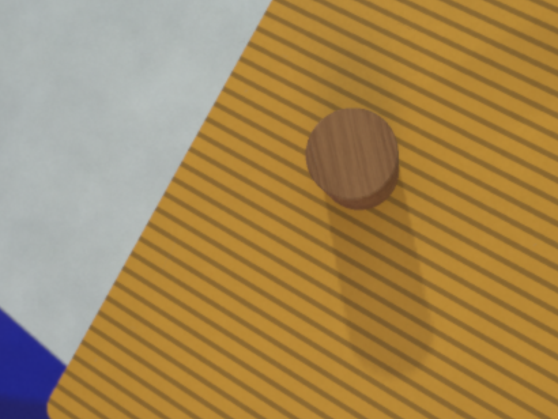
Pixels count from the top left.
<question>Ranking the surface at [177, 99] and the cylinder at [354, 158] by distance from the camera, which comes out farther?</question>
<answer>I'd go with the surface at [177, 99].</answer>
<question>Give me the direct distance from the cylinder at [354, 158] to the surface at [485, 125]. Give it in centimeters.</question>
<answer>It comes to 7.8 cm.</answer>
<question>Let me know the depth of the surface at [199, 313]. Give it in centimeters.</question>
<answer>I'd estimate 29.6 cm.</answer>
<question>How far is the surface at [279, 210] from me, looking through this camera? Give it in centimeters.</question>
<answer>29.2 cm or so.</answer>
<question>From where this photo was taken, how far away is the surface at [218, 219]? Give it in centimeters.</question>
<answer>The surface at [218, 219] sits about 29.8 cm away.</answer>
<question>Give me the range from the camera to the surface at [485, 125]. Give it in centimeters.</question>
<answer>About 27.5 cm from the camera.</answer>
